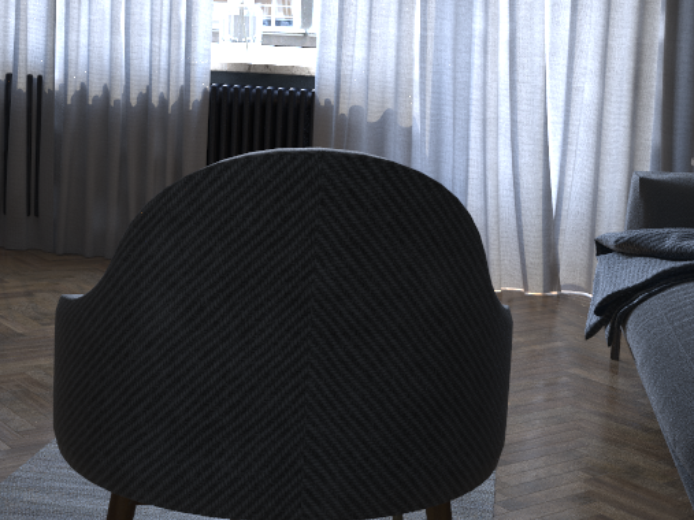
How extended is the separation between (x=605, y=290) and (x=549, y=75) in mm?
1752

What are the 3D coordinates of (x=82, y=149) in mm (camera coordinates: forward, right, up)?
(5013, -1096, 457)

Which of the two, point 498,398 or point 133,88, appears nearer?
point 498,398

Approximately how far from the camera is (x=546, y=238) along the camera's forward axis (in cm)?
476

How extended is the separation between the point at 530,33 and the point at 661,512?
250cm

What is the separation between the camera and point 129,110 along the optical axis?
4907 mm

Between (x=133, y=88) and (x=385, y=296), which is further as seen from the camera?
(x=133, y=88)

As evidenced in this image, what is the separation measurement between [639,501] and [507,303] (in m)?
1.99

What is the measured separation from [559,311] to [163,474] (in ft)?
10.3

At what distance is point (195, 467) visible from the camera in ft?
4.83

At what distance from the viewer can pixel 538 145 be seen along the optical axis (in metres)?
4.71

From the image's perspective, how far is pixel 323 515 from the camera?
148 centimetres

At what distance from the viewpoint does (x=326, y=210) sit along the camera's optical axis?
1.36 m

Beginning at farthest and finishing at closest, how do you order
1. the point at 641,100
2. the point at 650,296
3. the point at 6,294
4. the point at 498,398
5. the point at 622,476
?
the point at 641,100 > the point at 6,294 > the point at 650,296 > the point at 622,476 > the point at 498,398

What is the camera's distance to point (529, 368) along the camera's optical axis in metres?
3.64

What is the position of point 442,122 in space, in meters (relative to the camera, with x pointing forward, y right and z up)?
(4.77, 0.38, 0.54)

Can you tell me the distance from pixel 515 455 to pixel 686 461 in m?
0.88

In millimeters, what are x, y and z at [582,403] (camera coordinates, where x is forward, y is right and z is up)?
(3315, 637, -386)

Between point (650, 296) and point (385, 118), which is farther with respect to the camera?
point (385, 118)

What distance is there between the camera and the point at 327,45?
479cm

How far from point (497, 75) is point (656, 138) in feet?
2.17

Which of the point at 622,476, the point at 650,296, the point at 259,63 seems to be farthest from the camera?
the point at 259,63

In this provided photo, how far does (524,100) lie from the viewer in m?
4.65
